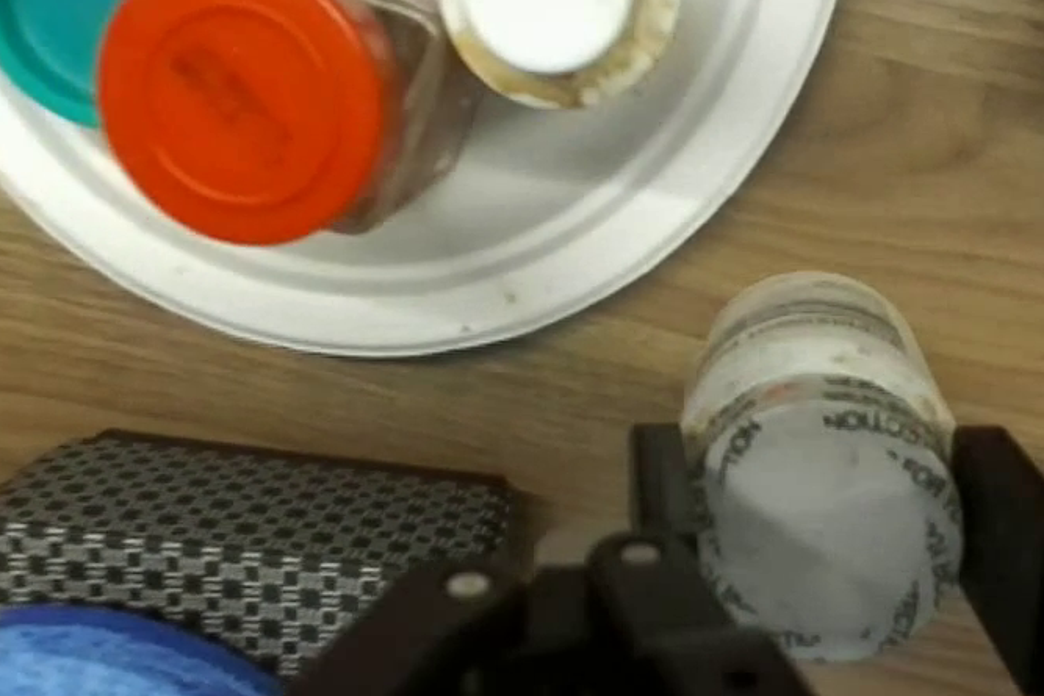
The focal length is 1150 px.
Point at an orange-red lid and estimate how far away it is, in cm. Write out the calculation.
Pixel: (251, 78)
Edge pixels: (110, 24), (378, 167)
Size in the image = √((378 - 110)² + (167 - 24)²) = 304 px
Real size ≈ 4.3 cm
Distance = focal length · real size / size in the image = 1150 · 4.3 / 304 = 16.3 cm
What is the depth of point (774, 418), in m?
0.157
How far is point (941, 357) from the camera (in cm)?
28.7
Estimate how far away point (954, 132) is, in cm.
27.1
